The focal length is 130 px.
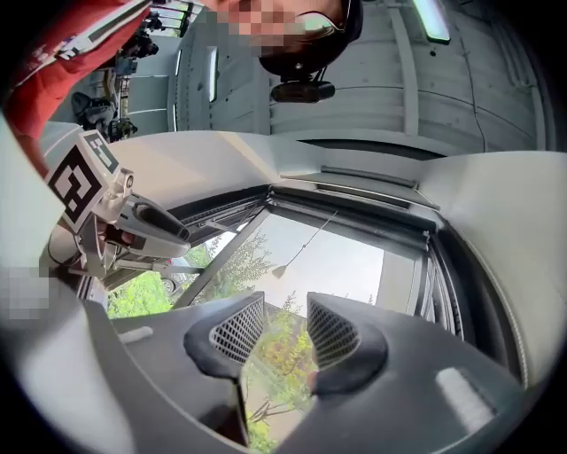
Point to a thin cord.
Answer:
(304, 246)

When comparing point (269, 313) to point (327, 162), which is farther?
point (327, 162)

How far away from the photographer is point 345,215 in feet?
1.49

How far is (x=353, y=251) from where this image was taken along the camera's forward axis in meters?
0.43

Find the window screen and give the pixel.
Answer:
(350,257)

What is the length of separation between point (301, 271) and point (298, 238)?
0.14 metres

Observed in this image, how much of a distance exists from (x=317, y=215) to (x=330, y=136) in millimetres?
1013

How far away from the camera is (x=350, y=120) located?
1.04m

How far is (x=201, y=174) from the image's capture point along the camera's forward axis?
40.1 centimetres

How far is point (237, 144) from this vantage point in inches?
18.26

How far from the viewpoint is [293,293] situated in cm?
39.2

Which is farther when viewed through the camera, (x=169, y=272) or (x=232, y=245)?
(x=232, y=245)

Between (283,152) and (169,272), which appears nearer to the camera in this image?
(169,272)

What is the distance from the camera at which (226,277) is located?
19.11 inches

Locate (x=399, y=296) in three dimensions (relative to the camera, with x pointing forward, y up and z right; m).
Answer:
(0.291, -0.200, 0.337)

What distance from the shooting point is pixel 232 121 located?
204.7cm

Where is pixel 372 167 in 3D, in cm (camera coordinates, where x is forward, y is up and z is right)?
(86.2, 45.8, 68.5)

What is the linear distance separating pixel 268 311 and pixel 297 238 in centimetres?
28.8

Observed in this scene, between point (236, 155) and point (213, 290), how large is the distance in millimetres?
532
